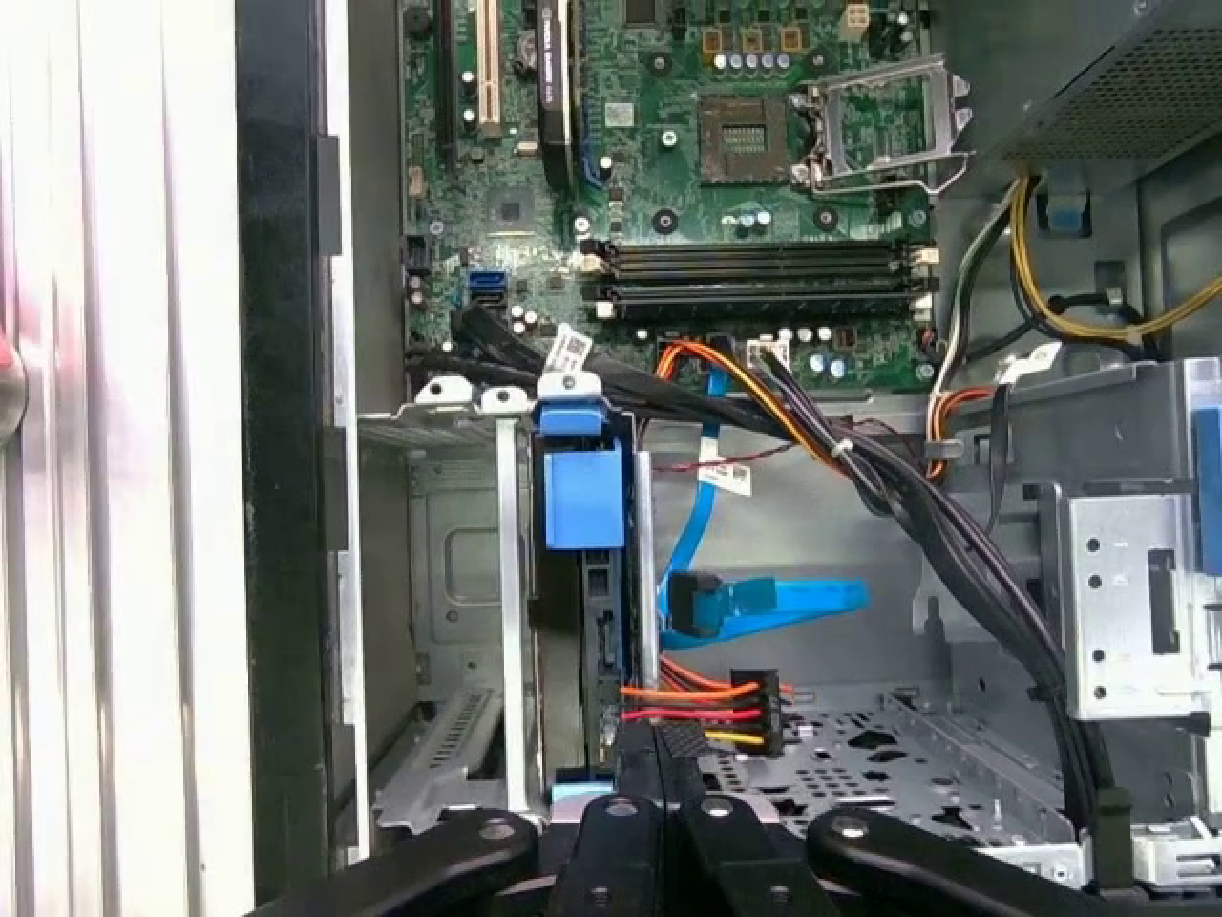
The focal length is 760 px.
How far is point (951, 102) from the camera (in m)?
0.331
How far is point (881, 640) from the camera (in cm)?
36.7
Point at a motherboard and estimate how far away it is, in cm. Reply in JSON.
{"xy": [638, 172], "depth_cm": 35.4}
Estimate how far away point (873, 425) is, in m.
0.359
